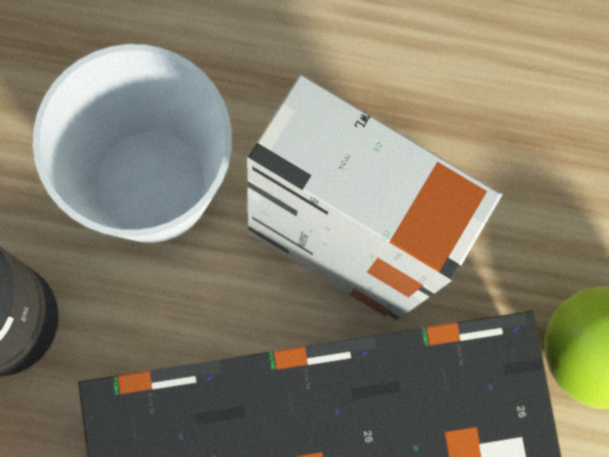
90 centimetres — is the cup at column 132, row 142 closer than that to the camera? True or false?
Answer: true
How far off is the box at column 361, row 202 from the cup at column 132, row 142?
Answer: ~21.2 centimetres
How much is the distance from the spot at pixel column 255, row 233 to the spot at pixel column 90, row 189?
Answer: ~8.7 centimetres
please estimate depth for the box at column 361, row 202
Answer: ~43.3 centimetres
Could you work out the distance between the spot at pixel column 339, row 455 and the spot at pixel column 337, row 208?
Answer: ~14.7 centimetres
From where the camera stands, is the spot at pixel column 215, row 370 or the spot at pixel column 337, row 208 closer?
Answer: the spot at pixel column 337, row 208
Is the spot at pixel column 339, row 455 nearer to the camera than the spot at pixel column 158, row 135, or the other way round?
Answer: the spot at pixel column 339, row 455
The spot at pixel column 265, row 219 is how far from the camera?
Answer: ~53.8 centimetres
